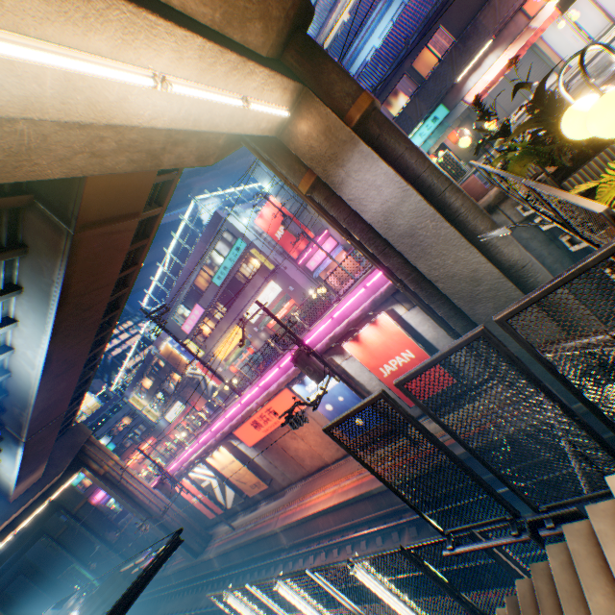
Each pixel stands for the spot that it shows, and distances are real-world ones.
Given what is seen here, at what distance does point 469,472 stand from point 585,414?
9.20m

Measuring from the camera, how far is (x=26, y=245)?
27.7 ft

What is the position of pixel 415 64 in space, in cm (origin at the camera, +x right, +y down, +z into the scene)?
(648, -1455, 1844)

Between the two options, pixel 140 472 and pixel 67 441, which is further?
pixel 140 472

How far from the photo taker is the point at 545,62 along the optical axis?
16.5m

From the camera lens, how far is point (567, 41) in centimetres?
1775

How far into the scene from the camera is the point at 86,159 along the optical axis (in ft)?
17.4

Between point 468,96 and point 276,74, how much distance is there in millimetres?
16194

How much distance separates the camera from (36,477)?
870 inches

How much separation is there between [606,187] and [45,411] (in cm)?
2009

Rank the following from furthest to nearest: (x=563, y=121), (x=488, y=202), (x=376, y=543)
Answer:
1. (x=376, y=543)
2. (x=488, y=202)
3. (x=563, y=121)

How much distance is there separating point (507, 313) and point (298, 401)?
353 inches

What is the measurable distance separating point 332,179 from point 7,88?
734cm

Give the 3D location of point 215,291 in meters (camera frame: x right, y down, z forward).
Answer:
(-9.11, -1.57, 30.53)

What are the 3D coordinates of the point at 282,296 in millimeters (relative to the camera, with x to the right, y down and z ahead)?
(-2359, -1024, 28484)

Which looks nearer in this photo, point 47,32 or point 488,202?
point 47,32

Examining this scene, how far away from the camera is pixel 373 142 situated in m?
8.77

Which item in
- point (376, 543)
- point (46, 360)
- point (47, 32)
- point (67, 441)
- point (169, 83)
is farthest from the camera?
point (67, 441)

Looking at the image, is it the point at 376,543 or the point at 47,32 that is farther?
the point at 376,543

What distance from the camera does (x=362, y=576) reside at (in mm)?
5508

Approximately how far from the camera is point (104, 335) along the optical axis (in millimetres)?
18266

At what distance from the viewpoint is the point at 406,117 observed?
18.2 m

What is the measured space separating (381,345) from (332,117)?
29.3ft
